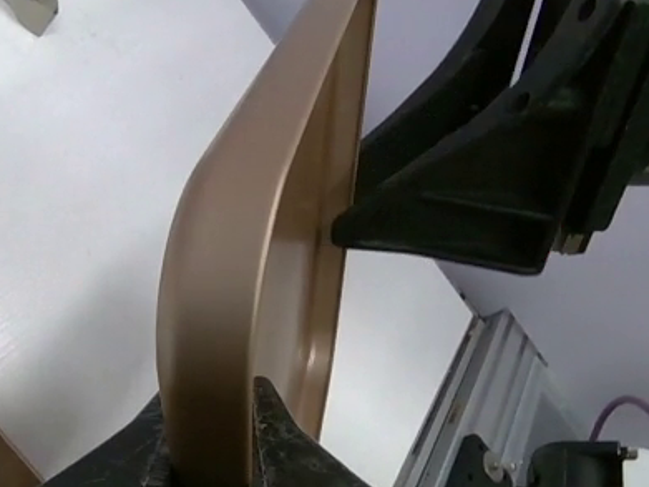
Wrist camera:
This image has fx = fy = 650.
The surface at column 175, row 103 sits 53 cm from the camera.
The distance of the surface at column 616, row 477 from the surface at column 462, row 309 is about 28 cm.
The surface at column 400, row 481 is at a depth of 53 cm.
